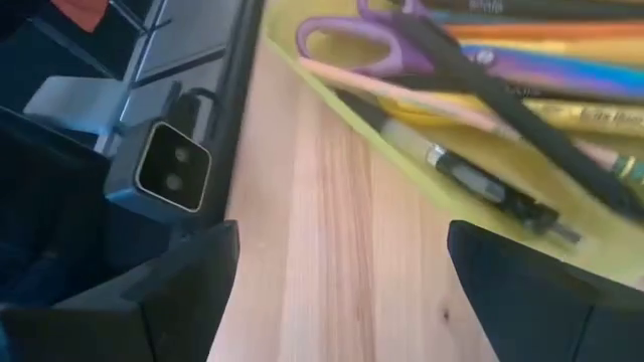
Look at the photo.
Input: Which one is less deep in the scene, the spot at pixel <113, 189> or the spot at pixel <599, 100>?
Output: The spot at pixel <599, 100>
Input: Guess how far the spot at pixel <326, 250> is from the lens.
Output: ~15.8 cm
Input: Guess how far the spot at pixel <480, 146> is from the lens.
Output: ~14.9 cm
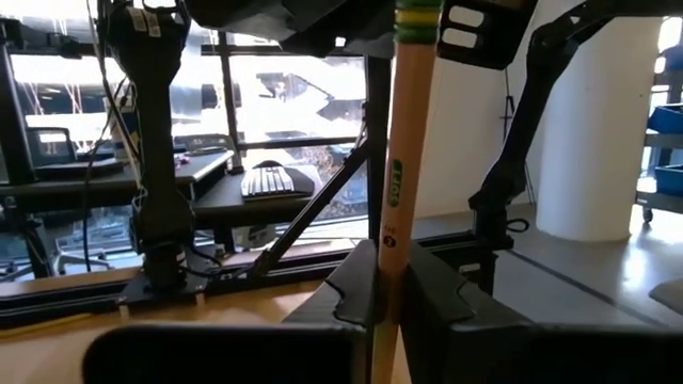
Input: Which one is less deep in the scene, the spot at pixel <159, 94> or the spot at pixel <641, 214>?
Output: The spot at pixel <159, 94>
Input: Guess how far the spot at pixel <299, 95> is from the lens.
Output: ~299.8 cm
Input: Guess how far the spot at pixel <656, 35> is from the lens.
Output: ~263.5 cm
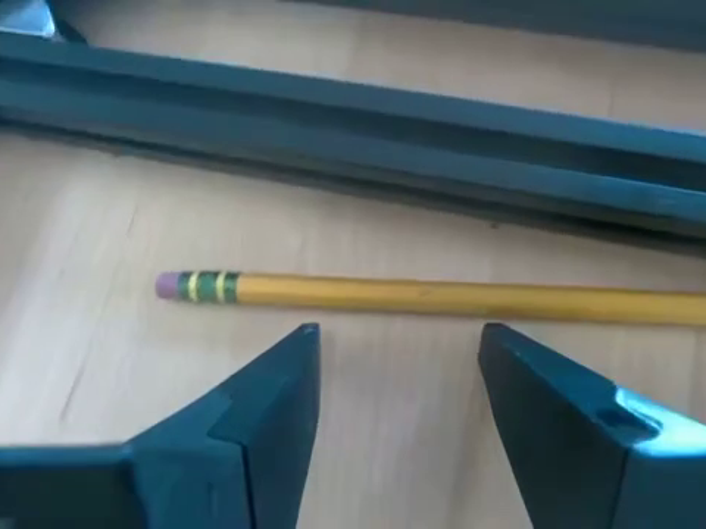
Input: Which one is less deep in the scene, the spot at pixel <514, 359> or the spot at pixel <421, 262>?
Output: The spot at pixel <514, 359>
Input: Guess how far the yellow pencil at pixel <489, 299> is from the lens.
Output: ~10.6 cm
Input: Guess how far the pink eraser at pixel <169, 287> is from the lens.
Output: ~11.7 cm
